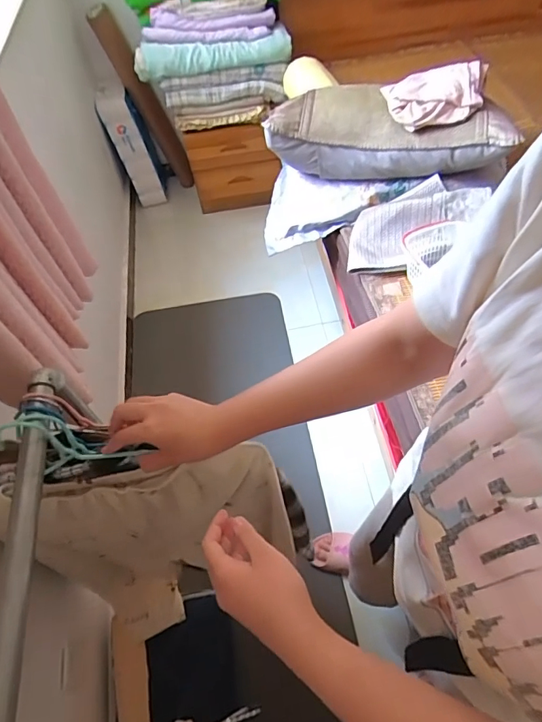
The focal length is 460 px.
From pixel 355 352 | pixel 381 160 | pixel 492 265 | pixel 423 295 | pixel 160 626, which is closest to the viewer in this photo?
pixel 492 265

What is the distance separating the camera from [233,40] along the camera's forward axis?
1.611 metres

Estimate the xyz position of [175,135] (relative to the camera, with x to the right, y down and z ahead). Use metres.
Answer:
(-0.367, -0.865, 1.741)

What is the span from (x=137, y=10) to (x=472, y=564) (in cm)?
199.5

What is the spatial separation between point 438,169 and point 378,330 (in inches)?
36.68

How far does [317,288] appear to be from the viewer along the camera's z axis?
180.5 cm

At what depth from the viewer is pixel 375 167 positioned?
122.3 centimetres

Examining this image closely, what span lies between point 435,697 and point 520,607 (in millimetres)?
130

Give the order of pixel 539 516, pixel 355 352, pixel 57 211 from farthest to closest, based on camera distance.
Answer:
pixel 57 211 → pixel 355 352 → pixel 539 516

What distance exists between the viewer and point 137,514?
2.177 feet

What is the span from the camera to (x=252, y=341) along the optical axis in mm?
1755

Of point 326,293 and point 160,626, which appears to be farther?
point 326,293

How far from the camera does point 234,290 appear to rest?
6.618 feet

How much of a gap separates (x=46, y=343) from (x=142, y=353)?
3.582 ft

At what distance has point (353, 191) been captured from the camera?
1277 mm

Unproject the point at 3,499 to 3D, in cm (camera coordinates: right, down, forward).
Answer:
(-32.5, 16.8, 55.4)

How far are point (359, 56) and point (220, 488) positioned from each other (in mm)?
1808

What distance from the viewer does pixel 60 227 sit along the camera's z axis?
31.09 inches

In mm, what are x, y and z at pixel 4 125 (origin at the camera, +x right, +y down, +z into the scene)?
(-382, -338, 651)

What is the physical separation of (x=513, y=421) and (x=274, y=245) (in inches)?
46.24

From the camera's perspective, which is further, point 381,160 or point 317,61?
point 317,61

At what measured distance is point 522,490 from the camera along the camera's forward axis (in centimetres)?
25.6
